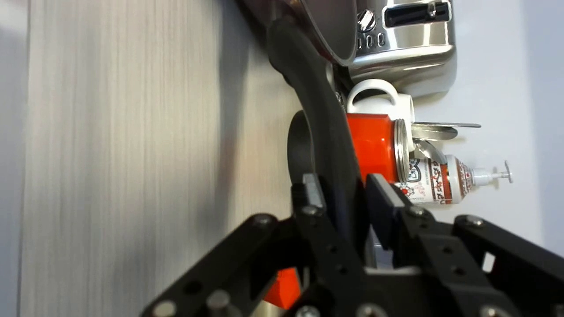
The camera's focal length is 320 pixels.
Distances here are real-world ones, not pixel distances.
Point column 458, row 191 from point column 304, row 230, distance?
53.1 centimeters.
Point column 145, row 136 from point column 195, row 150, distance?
4.4 centimeters.
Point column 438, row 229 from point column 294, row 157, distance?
24.4 centimeters.
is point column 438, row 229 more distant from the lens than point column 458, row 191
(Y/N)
N.
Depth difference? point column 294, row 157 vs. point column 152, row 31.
16.1 centimeters.
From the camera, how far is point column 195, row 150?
22.4 centimeters.
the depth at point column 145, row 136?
18.5 centimeters.
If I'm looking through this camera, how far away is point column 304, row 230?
11.3 centimeters.
